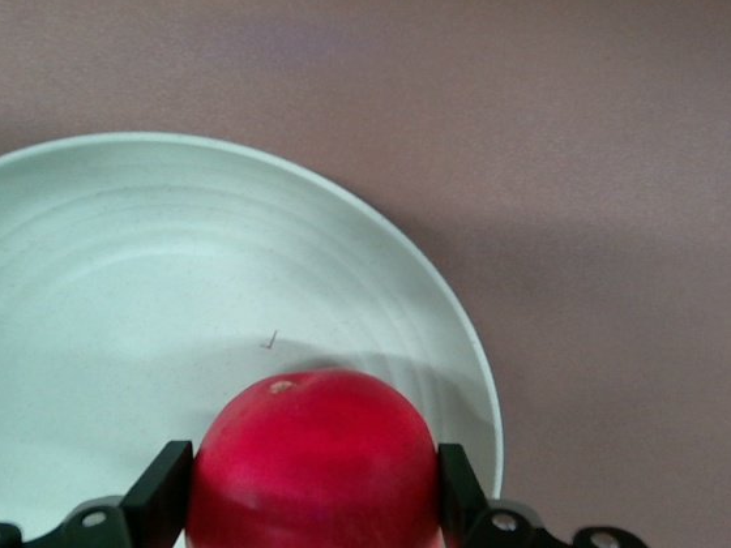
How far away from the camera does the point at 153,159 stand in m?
0.150

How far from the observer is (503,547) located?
0.101 metres

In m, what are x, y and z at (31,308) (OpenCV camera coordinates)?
(-0.114, 0.012, 0.168)

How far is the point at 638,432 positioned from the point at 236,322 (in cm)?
16.2

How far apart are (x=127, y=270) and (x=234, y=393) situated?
0.185 ft

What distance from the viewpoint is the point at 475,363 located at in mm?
164

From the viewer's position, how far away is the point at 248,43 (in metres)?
0.163

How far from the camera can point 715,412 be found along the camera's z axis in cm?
20.2

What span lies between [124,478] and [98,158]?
0.116 meters

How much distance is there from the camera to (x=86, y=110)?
0.163 metres

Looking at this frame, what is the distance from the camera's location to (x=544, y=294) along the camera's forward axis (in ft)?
0.614

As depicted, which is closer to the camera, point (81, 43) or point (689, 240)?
point (81, 43)

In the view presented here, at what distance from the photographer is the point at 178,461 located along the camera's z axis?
0.139 metres

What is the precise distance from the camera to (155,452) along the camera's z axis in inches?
7.15

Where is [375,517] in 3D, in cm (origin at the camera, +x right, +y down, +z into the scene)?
(0.2, 5.9, 12.1)

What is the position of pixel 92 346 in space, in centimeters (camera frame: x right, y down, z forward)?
(-9.5, 2.5, 17.2)

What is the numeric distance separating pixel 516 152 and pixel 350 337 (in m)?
0.086

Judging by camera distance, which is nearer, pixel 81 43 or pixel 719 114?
pixel 81 43

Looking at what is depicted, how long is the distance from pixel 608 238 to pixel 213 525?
0.525ft

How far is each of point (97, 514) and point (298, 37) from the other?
147 mm

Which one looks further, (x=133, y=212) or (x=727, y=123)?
(x=727, y=123)
